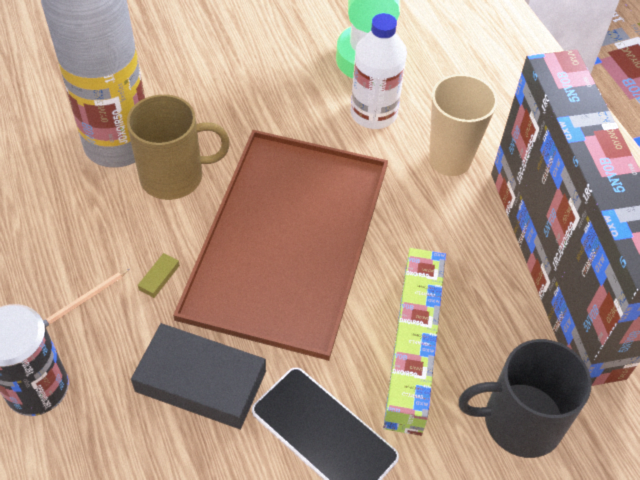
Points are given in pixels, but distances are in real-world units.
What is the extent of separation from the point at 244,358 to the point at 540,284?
0.348m

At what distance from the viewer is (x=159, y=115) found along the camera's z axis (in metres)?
1.058

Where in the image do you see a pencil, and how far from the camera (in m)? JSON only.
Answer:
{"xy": [84, 298], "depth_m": 0.983}

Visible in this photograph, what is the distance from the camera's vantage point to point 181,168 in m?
1.034

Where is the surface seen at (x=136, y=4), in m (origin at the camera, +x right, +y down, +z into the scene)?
(-0.266, -0.341, 1.274)

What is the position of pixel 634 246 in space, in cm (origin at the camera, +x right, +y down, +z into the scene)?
(28.8, 0.6, 80.6)

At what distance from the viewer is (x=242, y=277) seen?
1.009 metres

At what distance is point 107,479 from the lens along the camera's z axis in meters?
0.873

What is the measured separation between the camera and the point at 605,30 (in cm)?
216.7

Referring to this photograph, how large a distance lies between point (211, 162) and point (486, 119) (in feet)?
1.095

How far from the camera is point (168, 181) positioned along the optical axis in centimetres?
104.5

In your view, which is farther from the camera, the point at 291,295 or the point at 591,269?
the point at 291,295

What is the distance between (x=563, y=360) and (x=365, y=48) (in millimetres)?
440

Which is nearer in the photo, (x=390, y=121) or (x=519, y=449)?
(x=519, y=449)

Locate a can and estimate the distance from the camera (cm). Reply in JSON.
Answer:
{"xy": [29, 363], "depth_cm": 82.5}

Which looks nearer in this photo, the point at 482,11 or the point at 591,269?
the point at 591,269

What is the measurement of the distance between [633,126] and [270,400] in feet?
5.662

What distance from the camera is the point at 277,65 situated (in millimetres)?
1212

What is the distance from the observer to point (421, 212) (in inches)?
42.30
